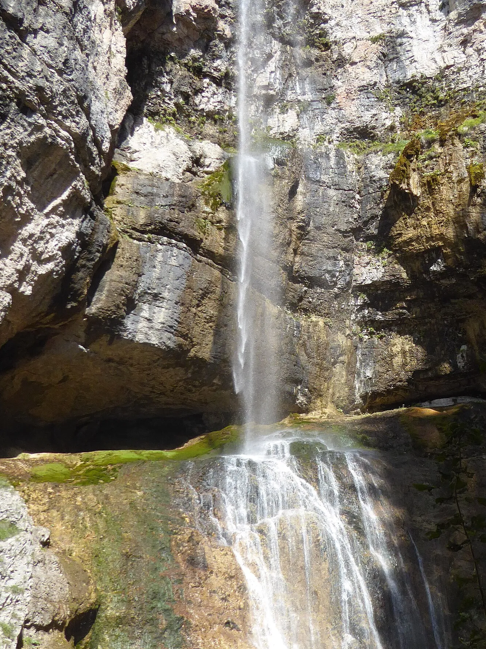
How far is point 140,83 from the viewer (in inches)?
756

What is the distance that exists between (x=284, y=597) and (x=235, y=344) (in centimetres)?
737

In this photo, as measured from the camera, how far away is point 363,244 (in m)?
18.8

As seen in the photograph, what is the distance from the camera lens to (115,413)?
56.4 feet

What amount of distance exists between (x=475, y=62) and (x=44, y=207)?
14.3 m

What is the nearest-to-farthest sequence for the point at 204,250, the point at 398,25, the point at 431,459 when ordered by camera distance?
the point at 431,459, the point at 204,250, the point at 398,25

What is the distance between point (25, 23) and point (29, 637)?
10.4 m

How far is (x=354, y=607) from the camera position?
10.3 metres

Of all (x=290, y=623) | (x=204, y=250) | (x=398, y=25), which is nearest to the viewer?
(x=290, y=623)

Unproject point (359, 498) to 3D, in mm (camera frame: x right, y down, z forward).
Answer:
(2199, 3282, 12241)

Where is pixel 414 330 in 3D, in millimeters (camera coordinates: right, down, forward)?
(4620, 165, 17480)

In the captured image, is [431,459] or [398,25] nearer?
[431,459]

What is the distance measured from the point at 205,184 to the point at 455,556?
35.6 feet

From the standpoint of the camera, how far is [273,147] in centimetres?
1996

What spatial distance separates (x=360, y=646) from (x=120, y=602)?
3.69 metres

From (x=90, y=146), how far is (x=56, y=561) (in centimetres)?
834

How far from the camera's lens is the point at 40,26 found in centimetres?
1284

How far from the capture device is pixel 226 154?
18843 mm

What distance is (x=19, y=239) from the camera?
12.7m

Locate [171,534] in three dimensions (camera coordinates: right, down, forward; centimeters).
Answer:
(-119, 351, 1102)

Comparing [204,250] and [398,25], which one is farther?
[398,25]

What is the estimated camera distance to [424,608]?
34.1ft

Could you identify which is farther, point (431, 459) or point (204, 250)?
point (204, 250)
